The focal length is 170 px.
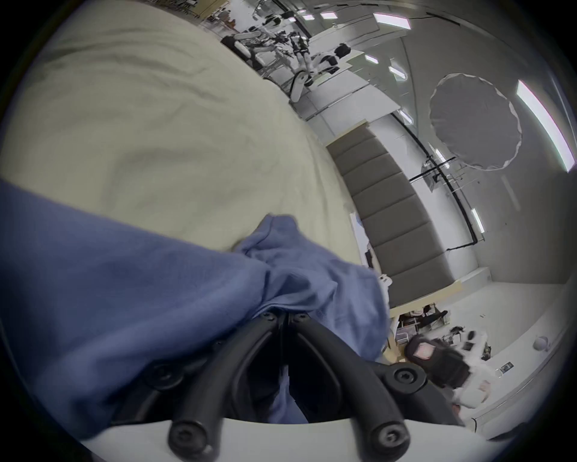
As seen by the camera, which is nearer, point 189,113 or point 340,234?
point 189,113

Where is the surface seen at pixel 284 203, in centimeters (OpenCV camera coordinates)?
(-0.6, -3.8, 22.9)

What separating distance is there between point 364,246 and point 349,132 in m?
0.88

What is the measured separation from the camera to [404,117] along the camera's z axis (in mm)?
5804

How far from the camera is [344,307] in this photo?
0.14 m

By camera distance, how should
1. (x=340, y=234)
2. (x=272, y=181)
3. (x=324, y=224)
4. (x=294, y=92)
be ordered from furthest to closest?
(x=294, y=92), (x=340, y=234), (x=324, y=224), (x=272, y=181)

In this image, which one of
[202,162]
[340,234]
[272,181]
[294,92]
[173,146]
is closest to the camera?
[173,146]

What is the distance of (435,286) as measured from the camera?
0.56 meters

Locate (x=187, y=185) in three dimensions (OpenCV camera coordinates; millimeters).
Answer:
(-75, -34, 109)

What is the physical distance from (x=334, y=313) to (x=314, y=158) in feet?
1.71

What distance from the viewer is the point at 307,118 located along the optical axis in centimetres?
299.1

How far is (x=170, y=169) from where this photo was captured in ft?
0.33

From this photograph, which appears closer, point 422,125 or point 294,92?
point 294,92

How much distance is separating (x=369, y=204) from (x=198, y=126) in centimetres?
88.8

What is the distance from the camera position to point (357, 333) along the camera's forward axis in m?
0.14

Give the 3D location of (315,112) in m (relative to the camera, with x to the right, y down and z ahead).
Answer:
(0.546, -2.430, 2.899)

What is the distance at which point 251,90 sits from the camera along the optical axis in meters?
0.34

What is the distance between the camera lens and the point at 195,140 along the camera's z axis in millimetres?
130

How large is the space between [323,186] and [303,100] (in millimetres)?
4036

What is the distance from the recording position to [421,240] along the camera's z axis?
0.65 metres

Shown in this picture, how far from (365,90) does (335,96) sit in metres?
0.66

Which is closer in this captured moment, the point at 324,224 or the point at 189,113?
the point at 189,113

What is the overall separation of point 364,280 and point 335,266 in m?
0.04
